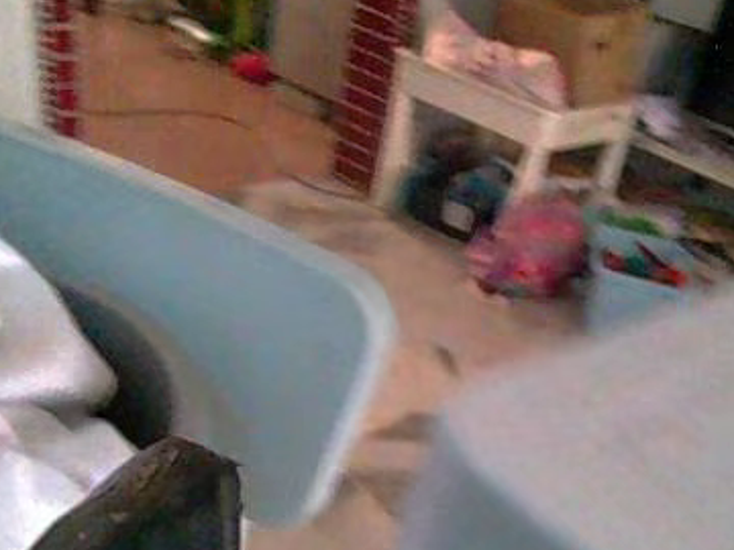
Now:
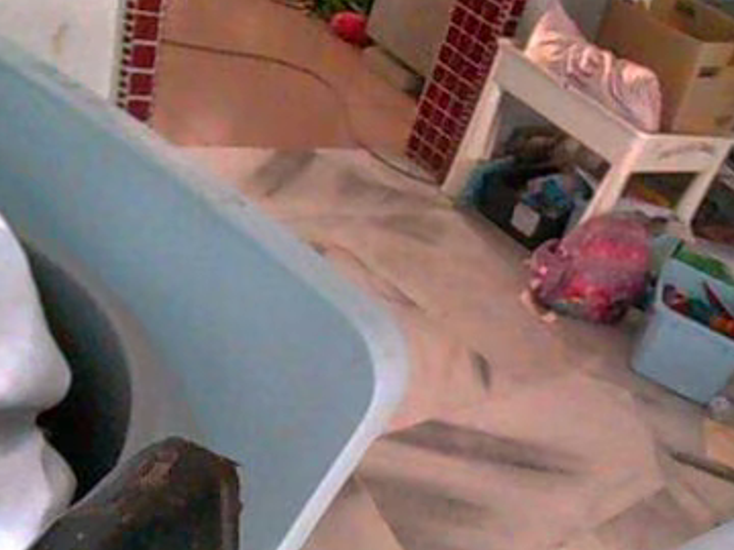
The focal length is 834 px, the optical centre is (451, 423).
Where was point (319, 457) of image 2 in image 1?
[334, 406]
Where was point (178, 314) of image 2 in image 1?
[189, 313]
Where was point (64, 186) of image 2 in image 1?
[66, 225]
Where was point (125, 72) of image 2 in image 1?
hidden
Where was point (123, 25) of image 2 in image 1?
[42, 100]
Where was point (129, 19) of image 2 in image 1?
[50, 94]
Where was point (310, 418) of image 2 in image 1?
[321, 374]
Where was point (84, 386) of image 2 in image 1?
[125, 382]
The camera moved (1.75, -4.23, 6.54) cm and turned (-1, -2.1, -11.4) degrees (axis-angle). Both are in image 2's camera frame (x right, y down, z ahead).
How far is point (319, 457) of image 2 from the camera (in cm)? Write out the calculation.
In image 1: (334, 406)
Lens distortion: small
Corrected for the turn = (334, 406) rotated by (1, 2.1, 11.4) degrees = (372, 372)
Shift in y = 372 - 457 = -85 px
Pixels from centre = 372 - 423 = -51 px
Depth = (focal length * move down - pixels from centre * move ahead) / shift = (834 * (-4.23) - (-51) * 6.54) / (-85) = (-3527.82 - (-333.54)) / (-85) = -3194.28 / (-85) = 37.6 cm
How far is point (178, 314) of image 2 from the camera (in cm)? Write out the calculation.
In image 1: (189, 313)
Lens distortion: small
Corrected for the turn = (189, 313) rotated by (1, 2.1, 11.4) degrees = (249, 253)
Shift in x = 249 - 178 = 71 px
Pixels from centre = 249 - 451 = -202 px
Depth = (focal length * move right - pixels from centre * move ahead) / shift = (834 * 1.75 - (-202) * 6.54) / 71 = (1459.5 - (-1321.08)) / 71 = 2780.58 / 71 = 39.2 cm
